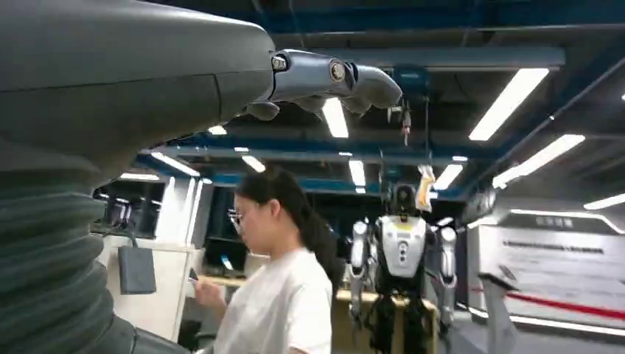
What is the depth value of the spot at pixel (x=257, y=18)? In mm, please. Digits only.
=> 2285
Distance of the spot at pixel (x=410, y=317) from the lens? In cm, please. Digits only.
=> 192.6
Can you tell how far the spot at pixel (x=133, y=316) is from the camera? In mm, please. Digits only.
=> 492
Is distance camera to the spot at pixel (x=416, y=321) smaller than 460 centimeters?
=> Yep
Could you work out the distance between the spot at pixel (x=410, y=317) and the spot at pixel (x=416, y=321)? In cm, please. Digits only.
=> 4.5
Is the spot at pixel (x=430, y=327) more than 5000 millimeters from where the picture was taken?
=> Nope
